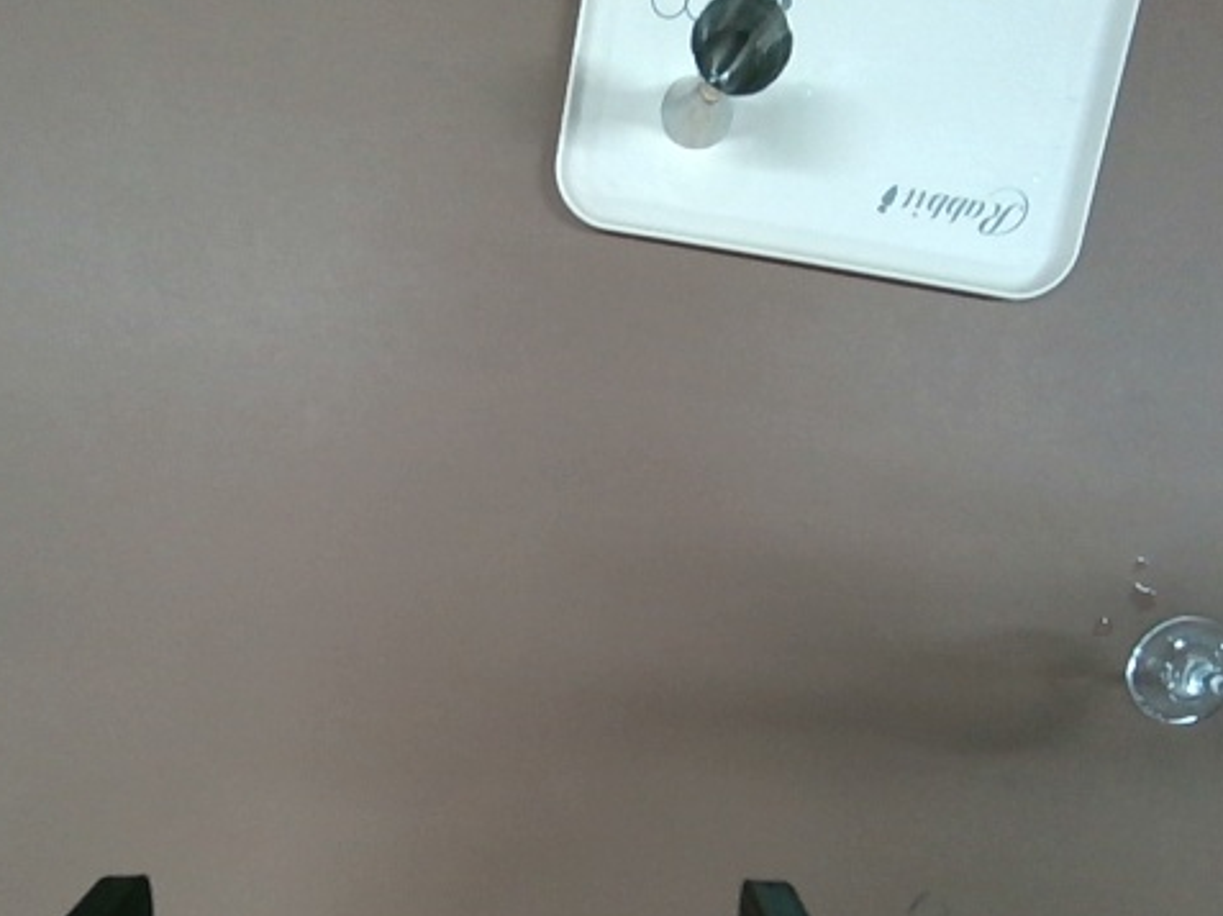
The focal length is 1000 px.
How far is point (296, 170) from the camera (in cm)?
57.1
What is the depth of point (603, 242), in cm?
57.9
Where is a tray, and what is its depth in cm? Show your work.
Pixel: (911, 119)
Edges: (576, 36), (1107, 124)
Apparent size = √((1107 − 576)² + (124 − 36)²) = 538 px
True size ≈ 31.0 cm
Distance = focal length × true size / apparent size = 1000 × 31.0 / 538 = 57.6 cm
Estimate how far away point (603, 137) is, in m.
0.566
